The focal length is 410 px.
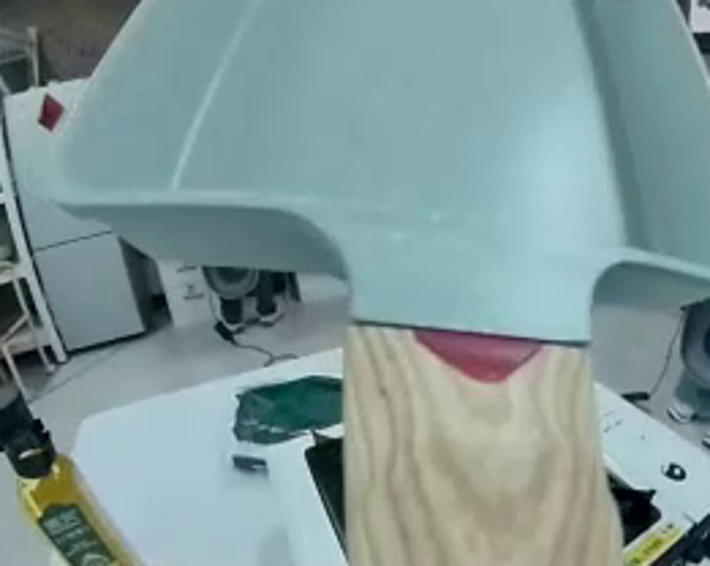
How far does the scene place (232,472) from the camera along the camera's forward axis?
18.22 inches

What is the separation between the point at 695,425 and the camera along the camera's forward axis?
1.241m

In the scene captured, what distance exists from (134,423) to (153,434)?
0.054 m

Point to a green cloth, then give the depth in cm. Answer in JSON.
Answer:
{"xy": [284, 412], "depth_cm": 48.7}

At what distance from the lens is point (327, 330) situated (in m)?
2.469

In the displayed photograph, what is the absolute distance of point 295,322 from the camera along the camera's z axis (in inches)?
103.47

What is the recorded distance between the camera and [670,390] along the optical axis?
1506 mm

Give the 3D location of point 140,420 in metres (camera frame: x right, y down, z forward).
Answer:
(-0.322, 0.187, 0.591)

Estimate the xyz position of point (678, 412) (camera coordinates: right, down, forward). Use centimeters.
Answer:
(136.7, 54.1, 133.7)

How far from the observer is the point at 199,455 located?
0.500m

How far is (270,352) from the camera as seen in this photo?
2.305 meters

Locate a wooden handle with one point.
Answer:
(474, 559)

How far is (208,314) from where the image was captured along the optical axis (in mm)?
2756

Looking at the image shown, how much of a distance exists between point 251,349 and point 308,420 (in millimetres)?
1965
